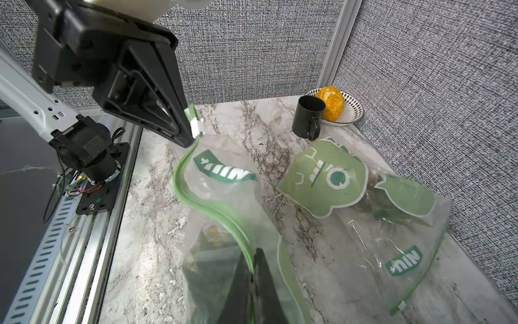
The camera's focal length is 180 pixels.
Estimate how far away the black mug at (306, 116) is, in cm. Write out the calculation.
Physical size ≈ 7.5 cm
Edges: (295, 113), (319, 120)
Size in pixels = √((319 - 295)² + (120 - 113)²) = 25 px
Depth = focal length × physical size / size in pixels = 180 × 7.5 / 25 = 54.0 cm
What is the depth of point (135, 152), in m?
0.52
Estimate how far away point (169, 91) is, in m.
0.15
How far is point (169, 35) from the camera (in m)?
0.18
